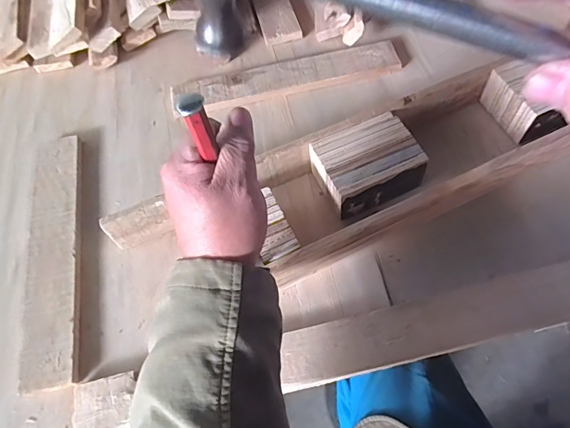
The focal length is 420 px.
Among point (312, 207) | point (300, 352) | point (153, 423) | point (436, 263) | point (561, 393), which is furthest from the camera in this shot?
point (561, 393)

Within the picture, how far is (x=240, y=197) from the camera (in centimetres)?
28.6

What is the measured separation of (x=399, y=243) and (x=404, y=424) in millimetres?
215

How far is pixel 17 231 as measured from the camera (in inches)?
22.74

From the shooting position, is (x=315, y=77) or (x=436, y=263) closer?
(x=436, y=263)

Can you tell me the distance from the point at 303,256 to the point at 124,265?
9.41 inches

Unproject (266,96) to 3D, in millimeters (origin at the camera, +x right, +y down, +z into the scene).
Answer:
(-28, -180, 659)

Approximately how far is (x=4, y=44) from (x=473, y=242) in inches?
30.61

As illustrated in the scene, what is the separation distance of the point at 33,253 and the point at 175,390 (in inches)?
15.07

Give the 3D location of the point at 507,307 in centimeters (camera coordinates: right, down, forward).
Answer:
(25.7, 10.8, 47.2)

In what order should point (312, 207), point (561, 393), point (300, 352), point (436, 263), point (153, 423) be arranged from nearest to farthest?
point (153, 423), point (300, 352), point (436, 263), point (312, 207), point (561, 393)

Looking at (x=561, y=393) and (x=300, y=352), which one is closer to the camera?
(x=300, y=352)

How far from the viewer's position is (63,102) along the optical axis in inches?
27.42

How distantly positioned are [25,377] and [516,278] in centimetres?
57.0

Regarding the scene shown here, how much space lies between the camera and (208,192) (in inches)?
11.15

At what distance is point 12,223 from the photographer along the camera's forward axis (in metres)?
0.588

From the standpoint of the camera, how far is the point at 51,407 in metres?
0.461

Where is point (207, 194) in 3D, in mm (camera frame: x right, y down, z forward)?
(-51, -13, 283)

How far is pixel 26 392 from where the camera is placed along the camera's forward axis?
1.536 ft

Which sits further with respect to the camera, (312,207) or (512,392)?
(512,392)

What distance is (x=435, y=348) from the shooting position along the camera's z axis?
44.3 centimetres

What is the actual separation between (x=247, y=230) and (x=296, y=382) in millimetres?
222

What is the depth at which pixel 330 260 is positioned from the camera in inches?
19.11
